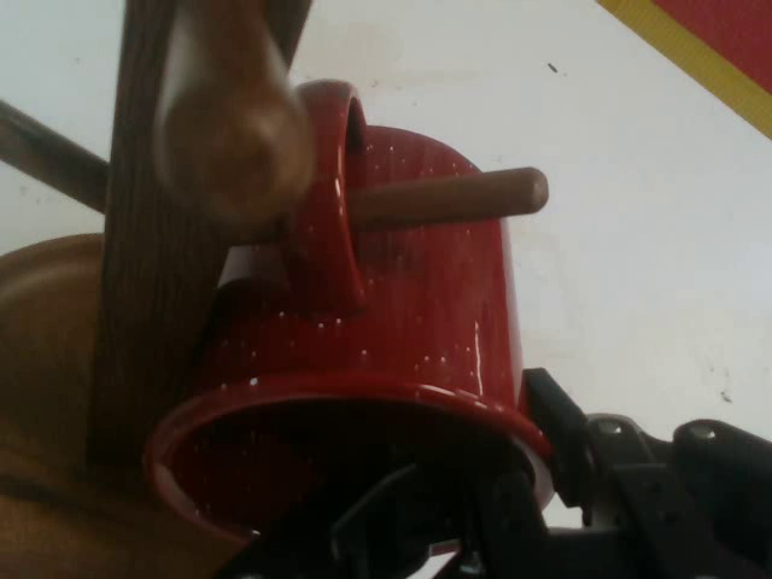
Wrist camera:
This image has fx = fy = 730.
[request] Depth reading at the post located at (151, 314)? I need it in millimetres. Answer in a sentence.
[reply] Seen from the camera, the post located at (151, 314) lies at a depth of 159 mm.
[request] How far from the mug located at (409, 314) is the wooden peg located at (452, 199)? I need it in millimetres. Answer in a sentence.
[reply] A straight line from the wooden peg located at (452, 199) to the mug located at (409, 314) would be 24 mm long.
[request] How long is it, the wooden peg located at (452, 199)? I need it in millimetres. Answer in a sentence.
[reply] Physically, the wooden peg located at (452, 199) is about 38 mm in length.
